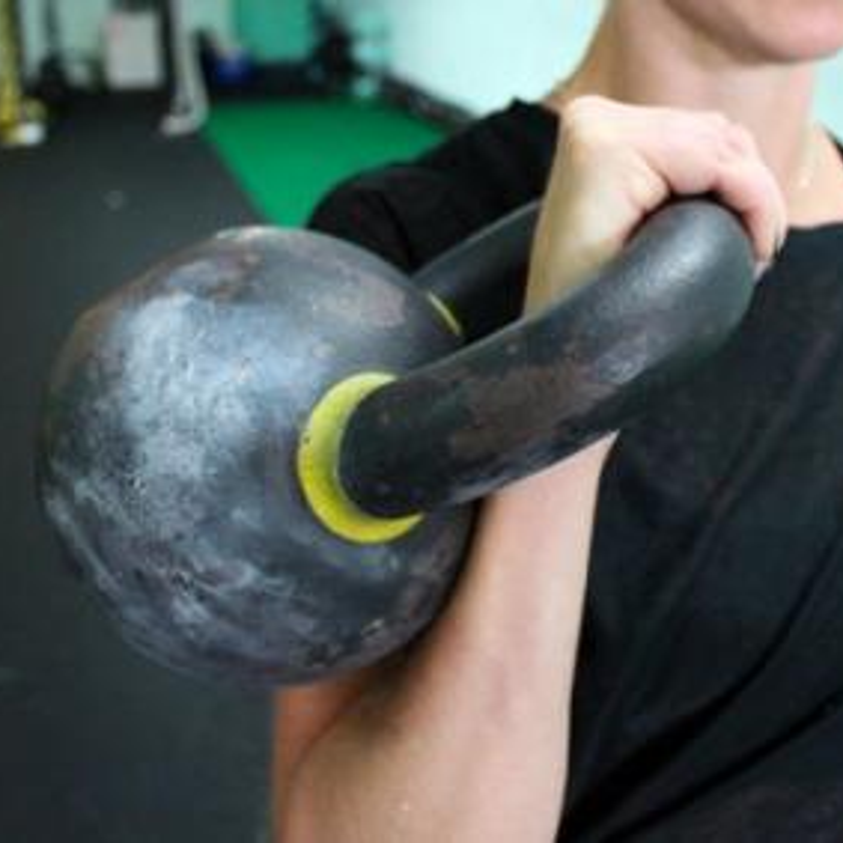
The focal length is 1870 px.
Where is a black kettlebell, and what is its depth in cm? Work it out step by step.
Pixel: (344, 427)
Edge pixels: (64, 534), (749, 266)
Apparent size = √((749 − 64)² + (534 − 266)²) = 736 px
True size ≈ 26.0 cm
Depth = focal length × true size / apparent size = 1870 × 26.0 / 736 = 66.1 cm
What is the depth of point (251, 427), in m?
0.66
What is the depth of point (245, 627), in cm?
66.9
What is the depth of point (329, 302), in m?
0.68
